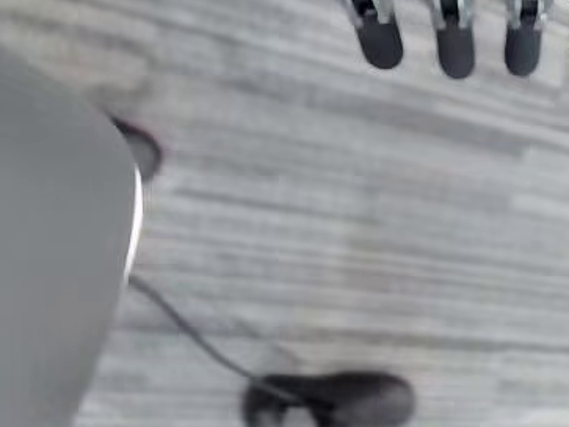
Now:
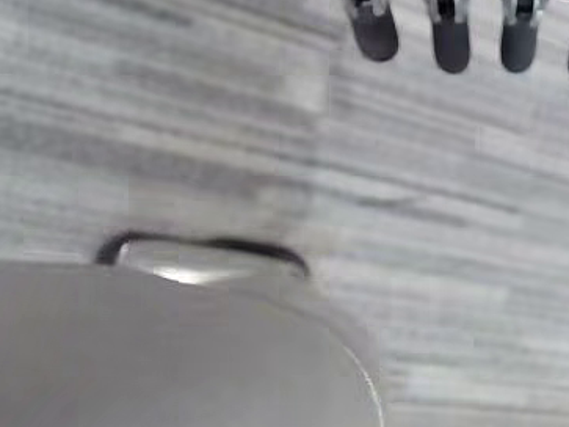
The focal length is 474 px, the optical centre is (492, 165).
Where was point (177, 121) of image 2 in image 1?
hidden
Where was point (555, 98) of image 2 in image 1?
out of view
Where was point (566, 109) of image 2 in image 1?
out of view
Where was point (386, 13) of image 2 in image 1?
on the gripper
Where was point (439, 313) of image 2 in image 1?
out of view
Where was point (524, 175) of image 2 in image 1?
out of view
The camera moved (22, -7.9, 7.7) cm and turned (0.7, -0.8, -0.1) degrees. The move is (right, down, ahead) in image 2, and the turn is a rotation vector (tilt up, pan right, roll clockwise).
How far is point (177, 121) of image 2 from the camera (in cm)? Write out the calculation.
In image 1: hidden, so can't triangulate
Depth by eye: about 52.0 cm
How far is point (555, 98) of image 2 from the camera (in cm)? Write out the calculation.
In image 1: out of view, so can't triangulate
Depth by eye: about 66.6 cm
